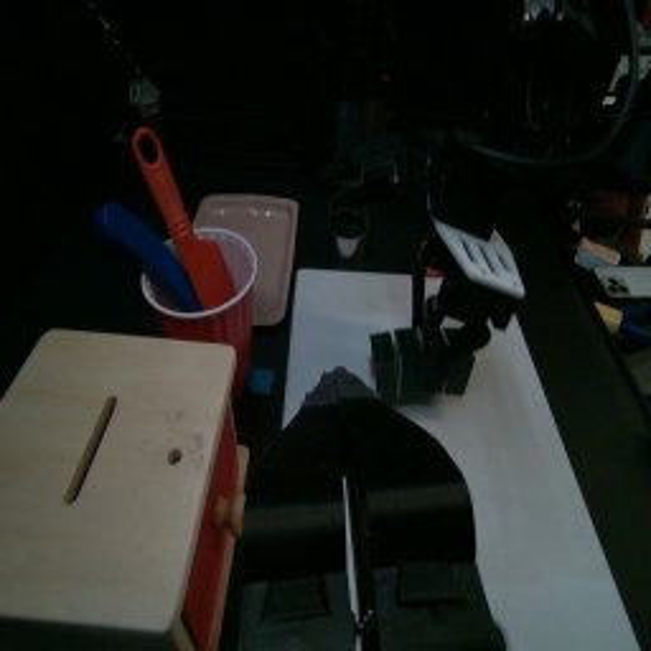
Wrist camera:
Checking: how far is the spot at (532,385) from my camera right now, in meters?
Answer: 0.430 m
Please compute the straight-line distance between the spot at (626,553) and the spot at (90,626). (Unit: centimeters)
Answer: 39.7 cm
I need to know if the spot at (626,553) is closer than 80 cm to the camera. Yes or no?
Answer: yes
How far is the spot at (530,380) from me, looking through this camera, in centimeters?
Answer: 43.4 cm
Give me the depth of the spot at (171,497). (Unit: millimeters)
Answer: 230 mm
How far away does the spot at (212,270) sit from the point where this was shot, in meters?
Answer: 0.394 m
